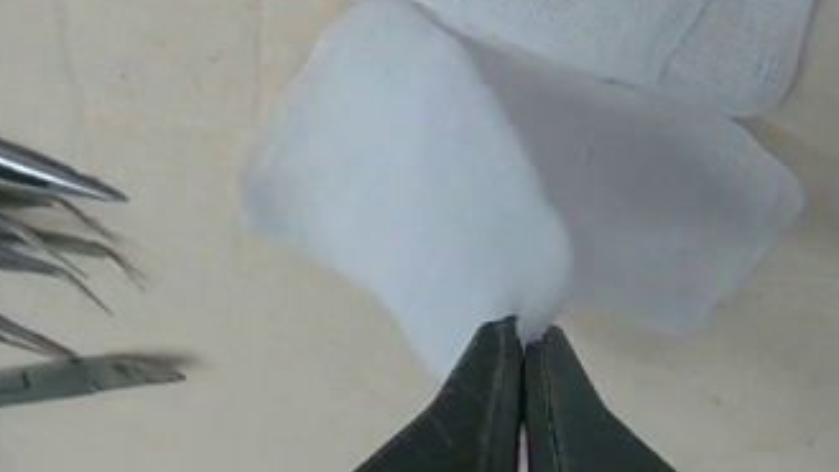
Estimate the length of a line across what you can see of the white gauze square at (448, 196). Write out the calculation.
Actual size: about 8.5 cm
Edge pixels: (267, 130), (719, 296)
Size in the image = sqrt((719 - 267)^2 + (296 - 130)^2) = 482 px
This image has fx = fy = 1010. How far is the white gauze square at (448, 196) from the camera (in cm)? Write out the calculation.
Depth = focal length * actual size / size in the image = 1010 * 8.5 / 482 = 17.8 cm
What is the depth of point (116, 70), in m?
0.189
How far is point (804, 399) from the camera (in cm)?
17.8
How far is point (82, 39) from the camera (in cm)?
18.7
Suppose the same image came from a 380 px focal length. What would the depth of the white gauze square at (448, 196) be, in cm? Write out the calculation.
Depth = focal length * actual size / size in the image = 380 * 8.5 / 482 = 6.7 cm
